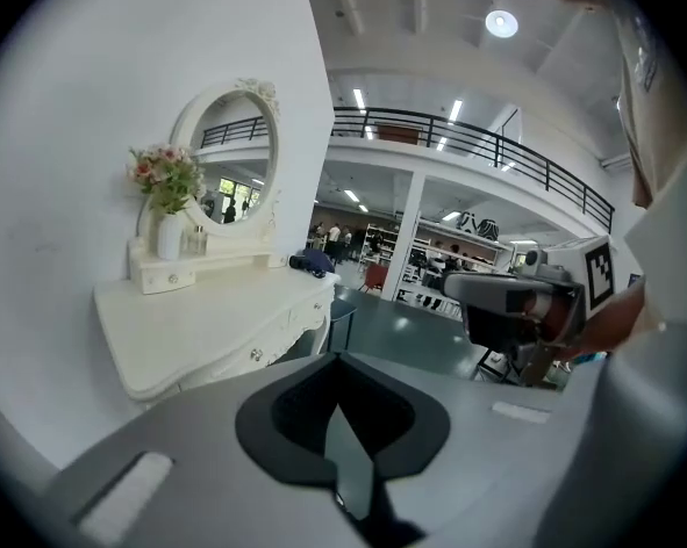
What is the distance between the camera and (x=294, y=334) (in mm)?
656

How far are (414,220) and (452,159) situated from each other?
1.315 m

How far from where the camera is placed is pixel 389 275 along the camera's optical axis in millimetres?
3275

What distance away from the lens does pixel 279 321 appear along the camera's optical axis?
0.524m

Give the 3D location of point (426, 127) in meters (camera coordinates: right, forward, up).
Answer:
(1.629, 2.642, 2.839)

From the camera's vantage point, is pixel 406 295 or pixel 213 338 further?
pixel 406 295

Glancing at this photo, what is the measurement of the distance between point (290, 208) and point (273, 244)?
0.903 feet

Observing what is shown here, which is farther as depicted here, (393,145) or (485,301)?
(393,145)

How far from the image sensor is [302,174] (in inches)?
42.77

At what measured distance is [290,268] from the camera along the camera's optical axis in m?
0.939

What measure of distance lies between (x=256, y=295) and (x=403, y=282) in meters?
3.246

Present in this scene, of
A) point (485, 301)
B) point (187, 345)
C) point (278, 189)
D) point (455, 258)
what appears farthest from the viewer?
point (455, 258)

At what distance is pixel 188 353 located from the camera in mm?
243

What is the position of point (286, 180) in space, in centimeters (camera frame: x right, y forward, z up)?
(-32.4, 90.9, 54.4)

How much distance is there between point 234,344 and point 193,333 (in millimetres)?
95

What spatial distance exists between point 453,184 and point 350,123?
7.626 ft

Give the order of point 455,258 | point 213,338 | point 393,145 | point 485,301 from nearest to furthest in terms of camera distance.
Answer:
point 485,301 < point 213,338 < point 393,145 < point 455,258

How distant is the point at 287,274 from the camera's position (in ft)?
2.744

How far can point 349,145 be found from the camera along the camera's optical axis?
9.314 ft

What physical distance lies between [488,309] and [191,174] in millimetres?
667

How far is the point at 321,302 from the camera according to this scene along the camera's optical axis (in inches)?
32.93

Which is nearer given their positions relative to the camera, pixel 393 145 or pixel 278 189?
pixel 278 189

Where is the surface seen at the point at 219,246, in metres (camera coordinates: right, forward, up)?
(-0.514, 0.623, 0.115)
